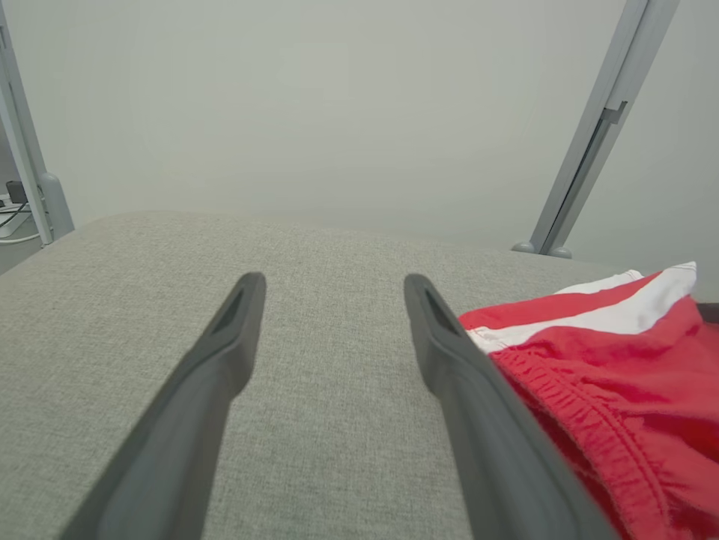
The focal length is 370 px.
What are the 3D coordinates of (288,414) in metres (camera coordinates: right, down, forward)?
(-0.039, 0.079, 0.203)

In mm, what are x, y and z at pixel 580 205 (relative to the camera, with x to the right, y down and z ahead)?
(400, -117, 671)

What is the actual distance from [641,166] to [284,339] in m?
0.680

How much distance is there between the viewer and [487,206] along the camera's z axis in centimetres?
68.5

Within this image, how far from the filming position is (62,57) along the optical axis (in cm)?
60.2

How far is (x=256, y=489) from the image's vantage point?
0.556 ft

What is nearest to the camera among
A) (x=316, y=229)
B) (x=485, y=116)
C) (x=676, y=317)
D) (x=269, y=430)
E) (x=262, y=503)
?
(x=262, y=503)

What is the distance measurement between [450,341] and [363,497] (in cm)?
12.8

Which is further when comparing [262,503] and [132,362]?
[132,362]

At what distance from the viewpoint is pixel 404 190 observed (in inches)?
26.88

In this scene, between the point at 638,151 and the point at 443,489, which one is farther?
the point at 638,151

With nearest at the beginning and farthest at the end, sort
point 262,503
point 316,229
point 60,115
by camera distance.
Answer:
point 262,503 < point 316,229 < point 60,115

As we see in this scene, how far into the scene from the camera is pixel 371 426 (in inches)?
7.91

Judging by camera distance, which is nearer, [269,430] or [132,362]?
[269,430]

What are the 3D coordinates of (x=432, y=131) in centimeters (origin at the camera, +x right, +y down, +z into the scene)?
(12.4, -23.5, 62.0)

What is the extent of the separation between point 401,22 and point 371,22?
1.76 inches

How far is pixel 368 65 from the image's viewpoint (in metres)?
0.572

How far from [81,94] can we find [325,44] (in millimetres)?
467

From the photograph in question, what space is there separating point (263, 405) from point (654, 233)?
2.556 ft

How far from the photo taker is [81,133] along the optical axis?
2.225 ft

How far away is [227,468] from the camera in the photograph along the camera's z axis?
0.176m

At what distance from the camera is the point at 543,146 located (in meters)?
0.618
